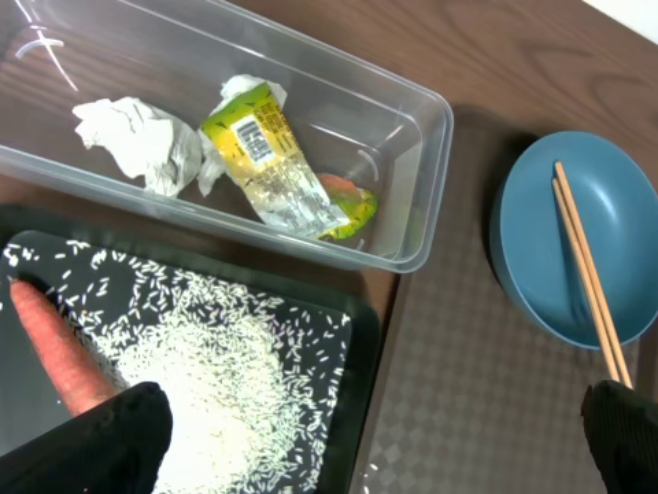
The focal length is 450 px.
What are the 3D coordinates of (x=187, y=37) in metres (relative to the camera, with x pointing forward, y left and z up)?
(0.319, 0.098, 0.145)

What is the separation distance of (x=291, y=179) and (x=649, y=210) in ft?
1.179

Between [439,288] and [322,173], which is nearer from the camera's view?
[322,173]

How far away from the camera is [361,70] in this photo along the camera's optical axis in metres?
0.303

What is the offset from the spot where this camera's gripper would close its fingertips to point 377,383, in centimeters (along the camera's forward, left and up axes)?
(26.8, -3.2, -7.8)

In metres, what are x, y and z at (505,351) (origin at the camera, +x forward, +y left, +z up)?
(0.397, -0.163, -0.097)

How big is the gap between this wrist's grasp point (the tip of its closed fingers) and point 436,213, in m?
0.216

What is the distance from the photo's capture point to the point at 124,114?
314 mm

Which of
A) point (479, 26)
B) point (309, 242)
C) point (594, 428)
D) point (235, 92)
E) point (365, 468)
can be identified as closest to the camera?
point (594, 428)

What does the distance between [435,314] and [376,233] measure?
3.54 inches

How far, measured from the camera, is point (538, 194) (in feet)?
1.407

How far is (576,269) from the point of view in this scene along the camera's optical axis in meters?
0.428

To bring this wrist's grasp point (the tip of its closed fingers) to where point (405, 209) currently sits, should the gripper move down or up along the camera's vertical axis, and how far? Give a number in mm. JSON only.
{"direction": "up", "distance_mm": 62}

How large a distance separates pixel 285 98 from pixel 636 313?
0.375 meters

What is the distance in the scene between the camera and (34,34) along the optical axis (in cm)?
34.6

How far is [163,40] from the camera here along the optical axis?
33.3 cm

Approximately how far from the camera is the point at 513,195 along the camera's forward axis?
1.369 ft

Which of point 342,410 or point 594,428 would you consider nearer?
point 594,428

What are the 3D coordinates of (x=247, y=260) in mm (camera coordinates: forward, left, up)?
(355, 62, -10)

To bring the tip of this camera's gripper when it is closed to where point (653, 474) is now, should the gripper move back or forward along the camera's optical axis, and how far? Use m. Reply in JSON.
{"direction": "back", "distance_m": 0.024}

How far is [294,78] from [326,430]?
0.875ft

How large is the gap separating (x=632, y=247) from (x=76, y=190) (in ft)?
1.621

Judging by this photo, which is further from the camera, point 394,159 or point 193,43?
point 394,159

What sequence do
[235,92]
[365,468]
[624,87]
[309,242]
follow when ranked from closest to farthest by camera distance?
[309,242] → [235,92] → [365,468] → [624,87]

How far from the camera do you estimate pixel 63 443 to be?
7.0 centimetres

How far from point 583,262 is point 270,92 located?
1.025 feet

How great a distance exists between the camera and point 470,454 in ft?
1.223
